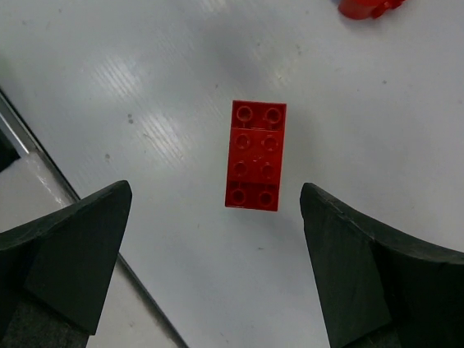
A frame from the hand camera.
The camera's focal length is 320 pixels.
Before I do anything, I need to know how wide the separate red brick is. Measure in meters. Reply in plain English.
The separate red brick is roughly 0.031 m across.
